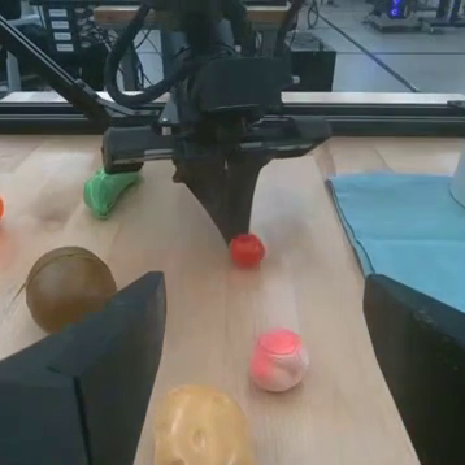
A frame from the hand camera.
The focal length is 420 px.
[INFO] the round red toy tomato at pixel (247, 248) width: 2.5 centimeters
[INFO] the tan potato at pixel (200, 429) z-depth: 17.7 centimeters
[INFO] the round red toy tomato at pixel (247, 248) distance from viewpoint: 31.4 centimeters
